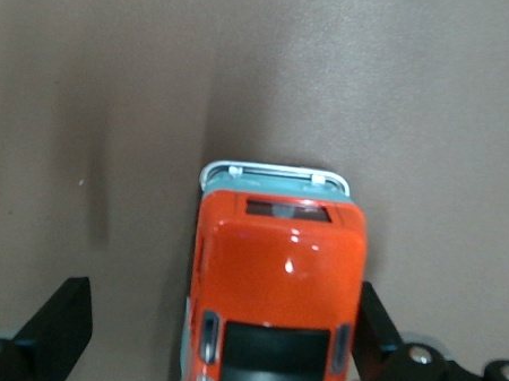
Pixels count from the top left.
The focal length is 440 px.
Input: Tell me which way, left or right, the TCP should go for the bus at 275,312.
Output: right
